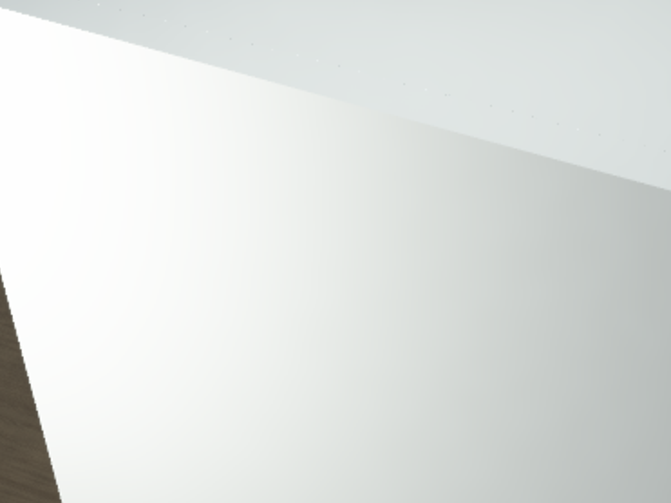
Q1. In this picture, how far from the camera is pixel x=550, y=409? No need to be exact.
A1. Its depth is about 0.46 m.

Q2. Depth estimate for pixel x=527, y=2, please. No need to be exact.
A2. Its depth is about 0.48 m.

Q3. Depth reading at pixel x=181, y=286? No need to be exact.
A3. It's roughly 0.53 m from the lens.

